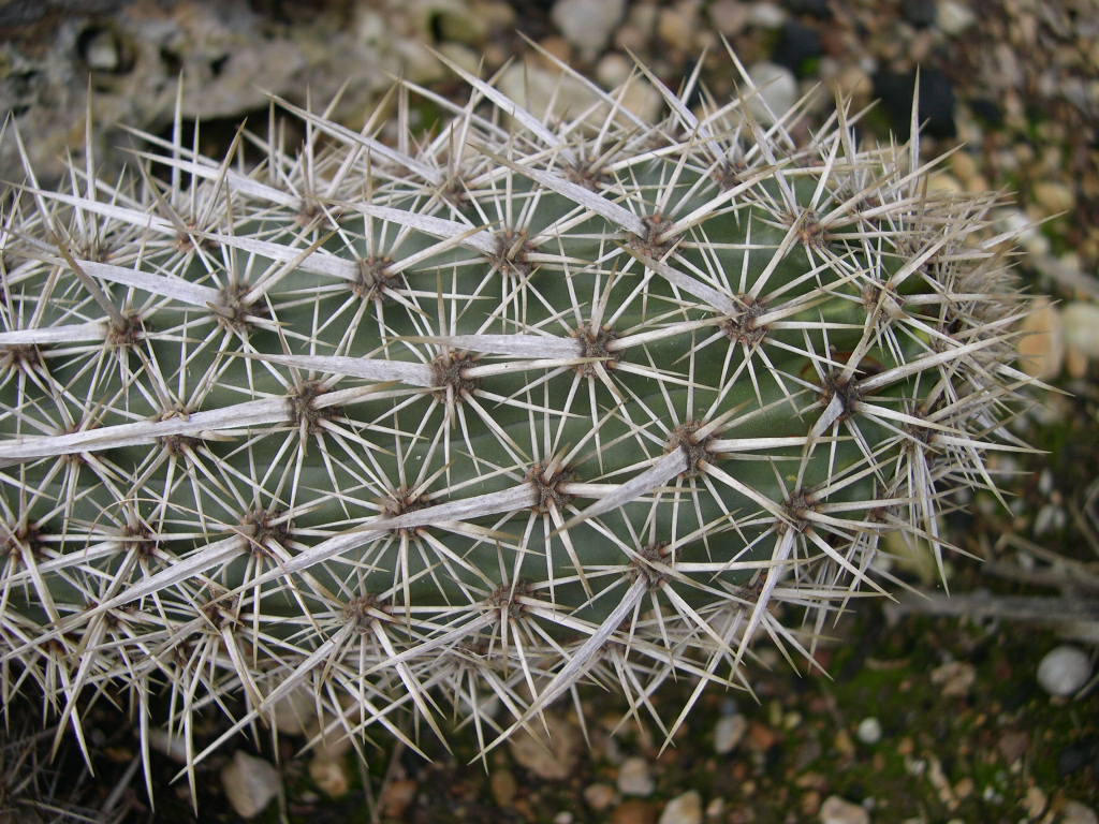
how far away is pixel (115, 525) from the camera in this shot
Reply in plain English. Close to 15.6 cm.
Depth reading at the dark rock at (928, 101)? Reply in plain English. 22.8 cm from the camera.
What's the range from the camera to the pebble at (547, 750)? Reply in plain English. Approximately 19.7 cm.
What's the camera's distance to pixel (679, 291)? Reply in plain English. It's about 14.7 cm away.
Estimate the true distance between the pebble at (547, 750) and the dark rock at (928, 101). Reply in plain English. Somewhere around 13.4 cm.
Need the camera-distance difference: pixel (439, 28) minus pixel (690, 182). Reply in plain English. By about 7.1 cm.
